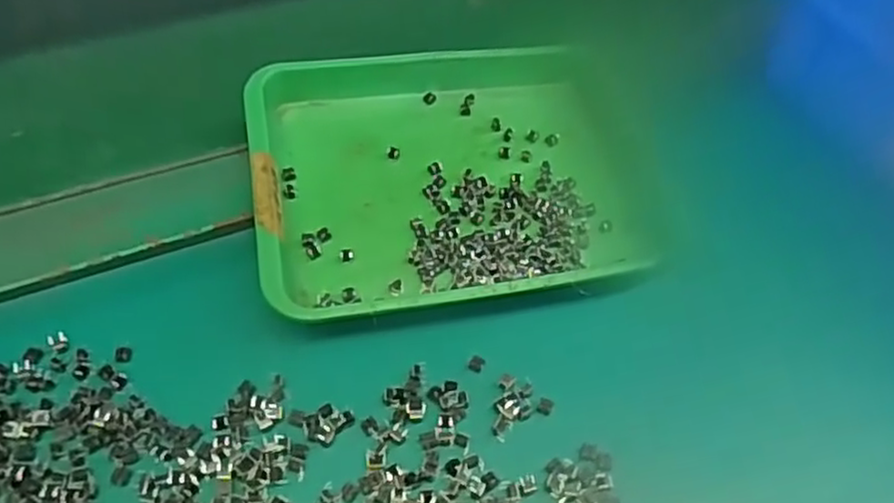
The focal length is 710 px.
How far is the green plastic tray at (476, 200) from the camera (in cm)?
38.8
